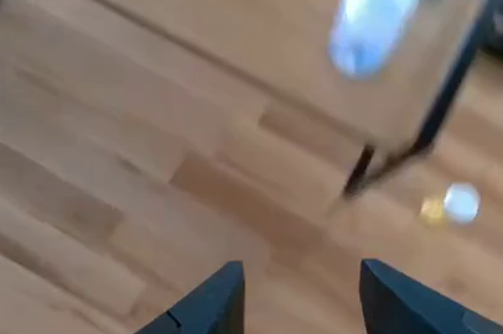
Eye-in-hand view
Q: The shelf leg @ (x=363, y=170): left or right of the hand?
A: right
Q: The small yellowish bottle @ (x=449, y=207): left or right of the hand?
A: right
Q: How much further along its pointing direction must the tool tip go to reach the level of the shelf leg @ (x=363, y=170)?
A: 11.3 inches
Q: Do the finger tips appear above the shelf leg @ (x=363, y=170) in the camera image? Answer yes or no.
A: no
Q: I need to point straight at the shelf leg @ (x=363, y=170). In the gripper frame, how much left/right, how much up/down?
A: 3.2 inches to the right, 1.9 inches down
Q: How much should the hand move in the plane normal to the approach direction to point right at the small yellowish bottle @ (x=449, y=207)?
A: 6.5 inches to the right, 3.2 inches down
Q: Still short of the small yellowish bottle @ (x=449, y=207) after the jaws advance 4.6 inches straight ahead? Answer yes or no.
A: yes
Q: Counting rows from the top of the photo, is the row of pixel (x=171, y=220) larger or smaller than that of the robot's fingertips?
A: smaller
